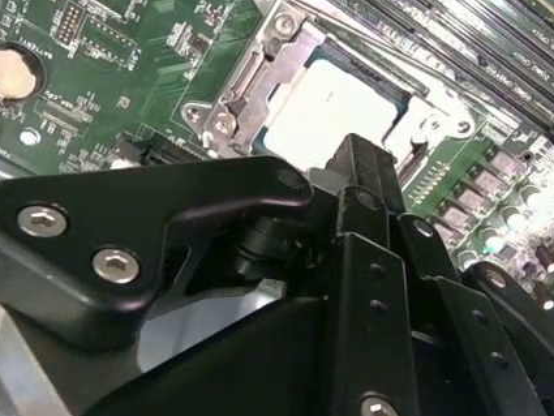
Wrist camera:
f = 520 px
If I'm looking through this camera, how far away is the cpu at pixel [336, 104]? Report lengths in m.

Roughly 0.198 metres.

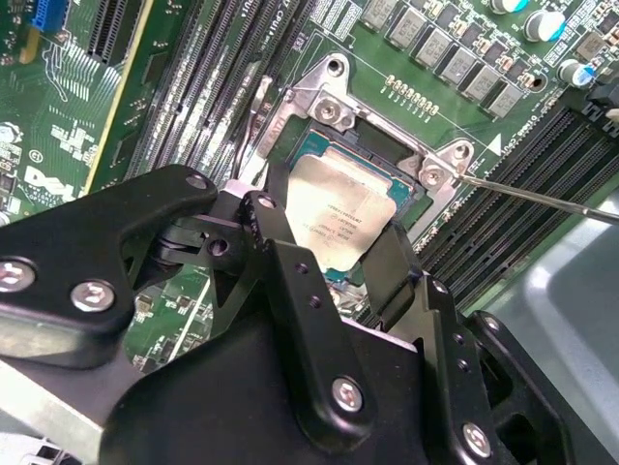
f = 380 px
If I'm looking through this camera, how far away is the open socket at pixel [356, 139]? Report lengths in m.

Roughly 0.140 metres.

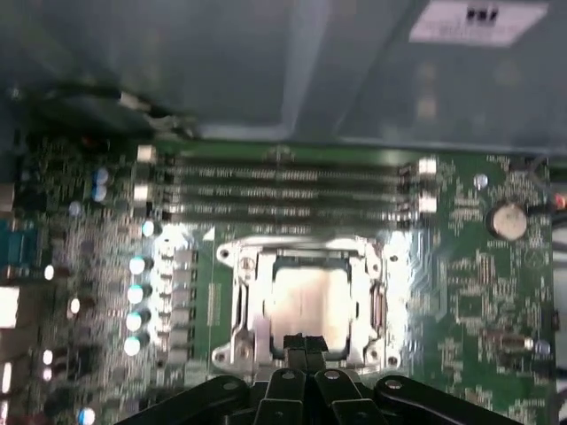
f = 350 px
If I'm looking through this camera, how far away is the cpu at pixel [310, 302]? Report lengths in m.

Roughly 0.188 metres.

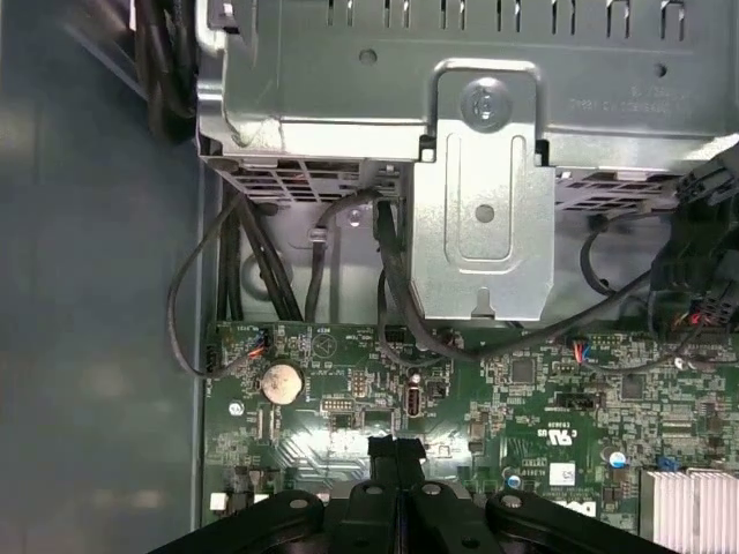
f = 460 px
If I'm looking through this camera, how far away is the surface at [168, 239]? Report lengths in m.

Roughly 0.191 metres.

